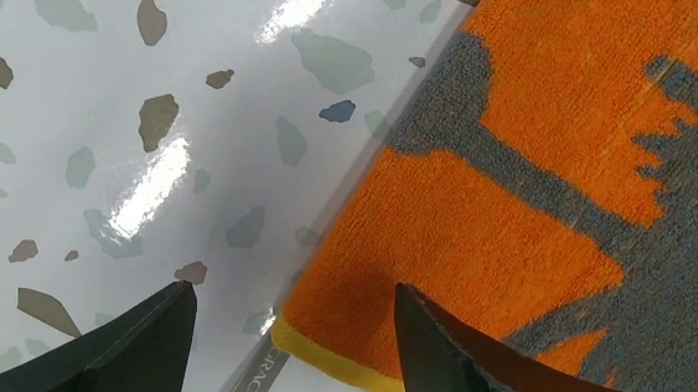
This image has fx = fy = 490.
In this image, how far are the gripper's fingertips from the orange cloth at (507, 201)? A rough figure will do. ~3in
